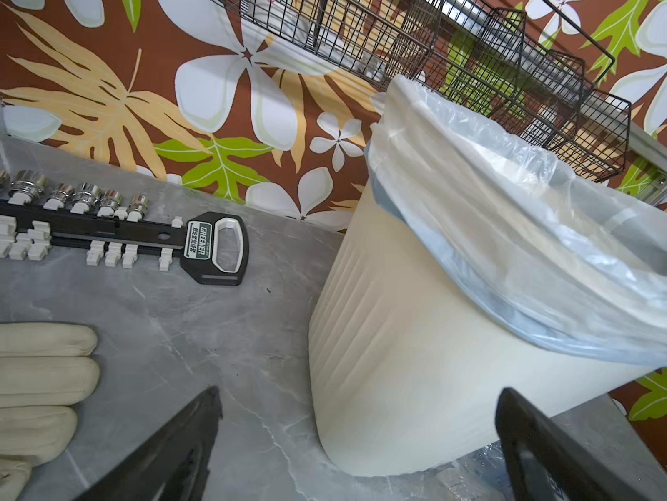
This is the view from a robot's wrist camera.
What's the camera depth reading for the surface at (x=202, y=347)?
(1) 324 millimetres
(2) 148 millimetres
1
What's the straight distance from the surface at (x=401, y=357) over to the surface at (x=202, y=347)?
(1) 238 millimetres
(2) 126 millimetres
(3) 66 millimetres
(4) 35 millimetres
1
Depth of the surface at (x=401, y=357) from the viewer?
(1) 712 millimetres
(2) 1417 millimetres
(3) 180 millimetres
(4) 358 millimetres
3
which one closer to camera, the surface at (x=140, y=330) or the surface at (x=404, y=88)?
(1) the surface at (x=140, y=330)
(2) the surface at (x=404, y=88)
2
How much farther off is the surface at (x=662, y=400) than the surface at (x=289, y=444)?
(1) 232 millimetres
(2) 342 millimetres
1
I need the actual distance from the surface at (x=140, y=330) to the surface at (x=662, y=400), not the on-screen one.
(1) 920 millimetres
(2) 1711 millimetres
1
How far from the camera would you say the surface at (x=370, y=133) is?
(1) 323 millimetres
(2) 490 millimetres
2
